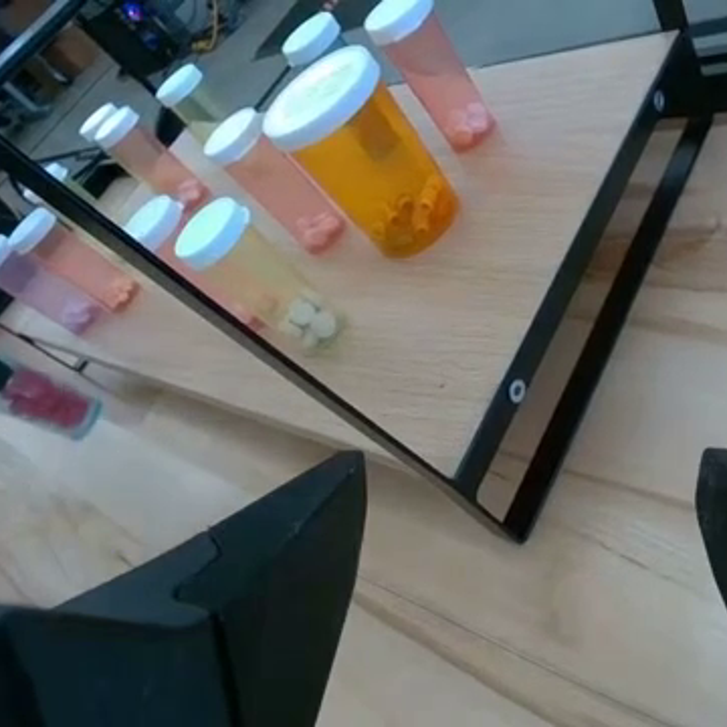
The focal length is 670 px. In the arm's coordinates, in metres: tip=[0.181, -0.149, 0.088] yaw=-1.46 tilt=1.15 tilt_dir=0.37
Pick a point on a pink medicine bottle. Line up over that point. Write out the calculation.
Pink medicine bottle: at (406, 31)
Going straight down, the gripper lands at: (699, 654)
Offset right in the image ≈ -0.023 m
Offset up in the image ≈ 0.166 m
Image right, in the arm's axes = (cos(yaw), sin(yaw)) = (cos(-1.46), sin(-1.46)) = (0.111, -0.994)
Image up, in the arm's axes = (-sin(yaw), cos(yaw)) = (0.994, 0.111)
Move = offset right * image right + offset up * image up = -0.023 * (0.111, -0.994) + 0.166 * (0.994, 0.111) = (0.162, 0.041) m
New position = tip + move = (0.181, -0.149) + (0.162, 0.041) = (0.343, -0.108) m
Distance to move = sqrt(0.162^2 + 0.041^2) = 0.167 m
Lined up to begin with (within 0.02 m)? 0.167 >= 0.02, so no
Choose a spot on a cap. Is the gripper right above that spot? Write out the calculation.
Cap: at (326, 97)
Going straight down, the gripper lands at: (699, 654)
Offset right in the image ≈ -0.043 m
Offset up in the image ≈ 0.127 m
Image right, in the arm's axes = (cos(yaw), sin(yaw)) = (cos(-1.46), sin(-1.46)) = (0.111, -0.994)
Image up, in the arm's axes = (-sin(yaw), cos(yaw)) = (0.994, 0.111)
Move = offset right * image right + offset up * image up = -0.043 * (0.111, -0.994) + 0.127 * (0.994, 0.111) = (0.121, 0.057) m
New position = tip + move = (0.181, -0.149) + (0.121, 0.057) = (0.302, -0.092) m
Distance to move = sqrt(0.121^2 + 0.057^2) = 0.134 m
Lined up (within 0.02 m)? 0.134 >= 0.02, so no
